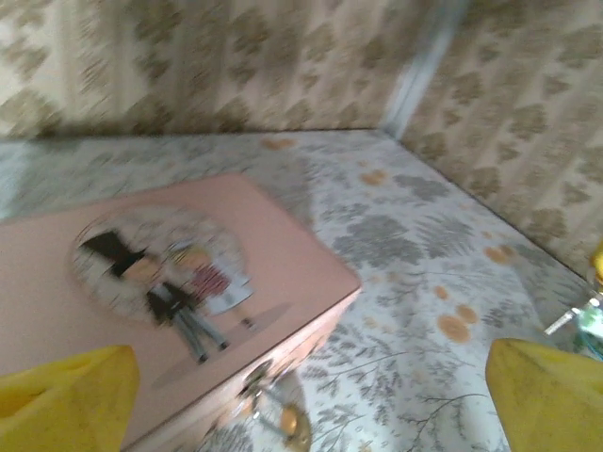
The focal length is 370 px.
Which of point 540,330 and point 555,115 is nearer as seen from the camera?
point 540,330

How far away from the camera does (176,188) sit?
323 mm

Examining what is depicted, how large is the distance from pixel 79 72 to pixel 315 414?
469 millimetres

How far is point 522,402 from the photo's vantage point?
7.9cm

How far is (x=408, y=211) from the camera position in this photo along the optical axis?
604mm

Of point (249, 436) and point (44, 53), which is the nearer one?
point (249, 436)

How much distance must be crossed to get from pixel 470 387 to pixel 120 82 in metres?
0.552

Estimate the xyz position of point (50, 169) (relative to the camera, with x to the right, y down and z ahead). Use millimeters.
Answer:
(-293, -65, 418)

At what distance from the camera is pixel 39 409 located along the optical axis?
0.208 feet

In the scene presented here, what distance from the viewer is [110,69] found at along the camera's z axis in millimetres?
464

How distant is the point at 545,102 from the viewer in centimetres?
65.3

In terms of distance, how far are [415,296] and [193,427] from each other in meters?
0.311

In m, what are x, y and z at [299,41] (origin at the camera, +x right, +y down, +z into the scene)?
(-0.009, -0.307, 0.606)

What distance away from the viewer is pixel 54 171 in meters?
0.417

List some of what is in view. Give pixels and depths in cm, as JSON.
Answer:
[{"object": "padlock", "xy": [287, 423], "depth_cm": 26.1}]

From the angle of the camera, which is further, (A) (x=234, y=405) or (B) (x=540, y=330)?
(B) (x=540, y=330)

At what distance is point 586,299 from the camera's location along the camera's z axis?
0.562 metres

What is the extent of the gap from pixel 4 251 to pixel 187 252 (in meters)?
0.109
